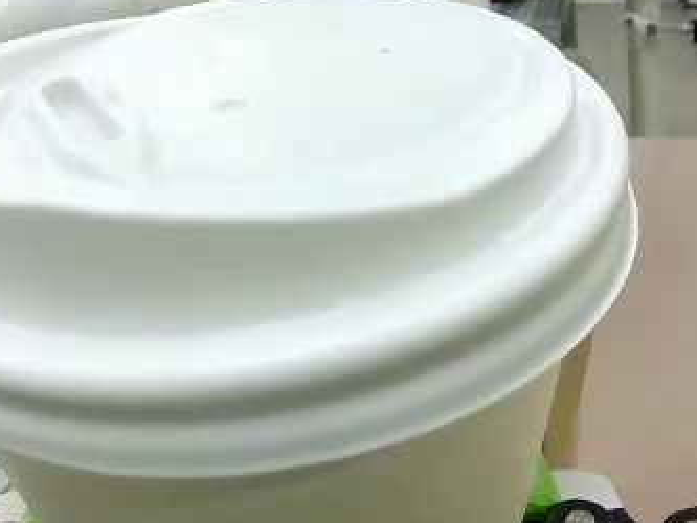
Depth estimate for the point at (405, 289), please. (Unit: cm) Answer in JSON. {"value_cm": 7.0}
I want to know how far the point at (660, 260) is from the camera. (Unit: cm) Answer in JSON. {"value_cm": 51.3}
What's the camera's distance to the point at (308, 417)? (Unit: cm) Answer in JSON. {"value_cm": 6.8}
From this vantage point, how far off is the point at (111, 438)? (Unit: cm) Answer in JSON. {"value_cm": 6.7}
